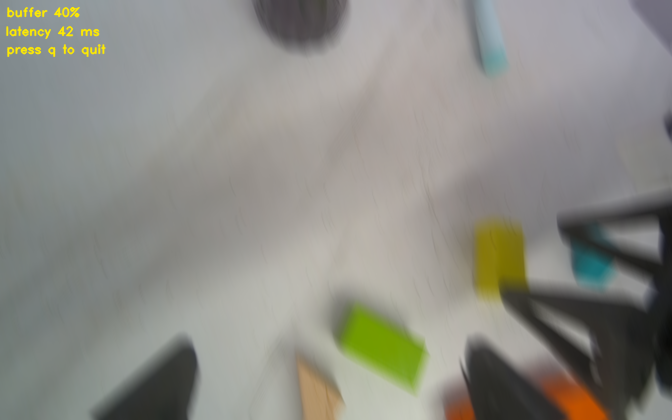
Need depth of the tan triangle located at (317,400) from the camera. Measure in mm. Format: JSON {"result_mm": 203}
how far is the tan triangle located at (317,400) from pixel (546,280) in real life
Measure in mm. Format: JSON {"result_mm": 241}
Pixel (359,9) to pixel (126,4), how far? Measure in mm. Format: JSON {"result_mm": 250}
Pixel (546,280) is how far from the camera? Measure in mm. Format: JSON {"result_mm": 288}
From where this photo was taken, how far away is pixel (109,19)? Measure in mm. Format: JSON {"result_mm": 279}
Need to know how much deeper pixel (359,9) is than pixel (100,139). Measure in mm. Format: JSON {"result_mm": 87}
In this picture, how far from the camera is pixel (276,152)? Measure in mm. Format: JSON {"result_mm": 273}
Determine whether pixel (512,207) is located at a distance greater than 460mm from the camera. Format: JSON {"result": false}
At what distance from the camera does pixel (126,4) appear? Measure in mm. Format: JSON {"result_mm": 286}
